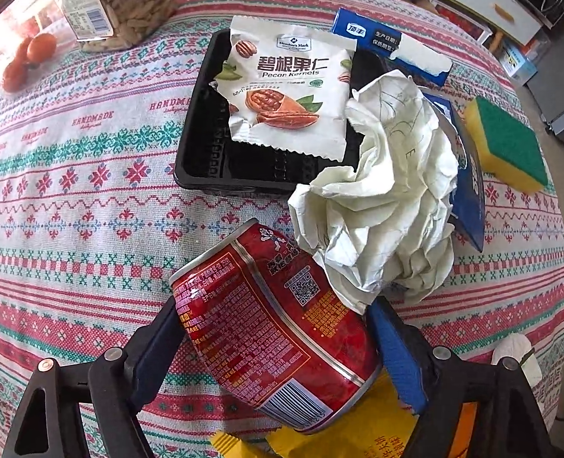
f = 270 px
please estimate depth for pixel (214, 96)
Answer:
It's about 4.8 in away.
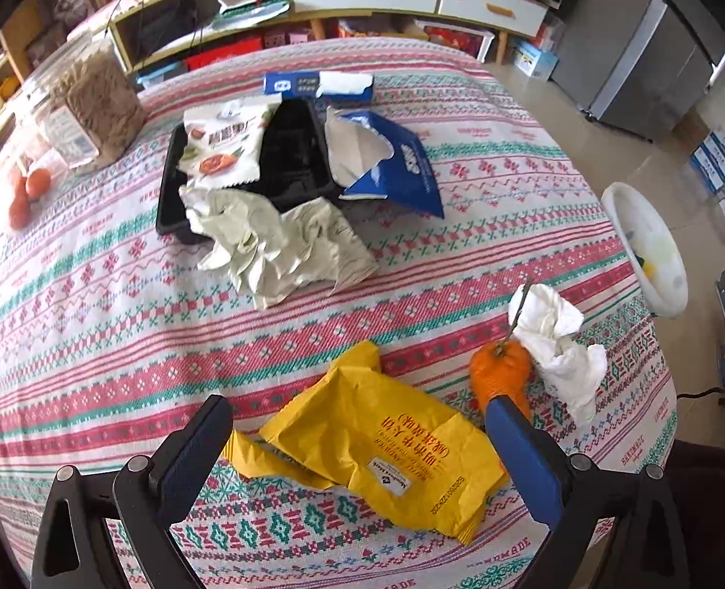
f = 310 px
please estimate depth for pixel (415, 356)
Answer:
It's about 6.5 in away.
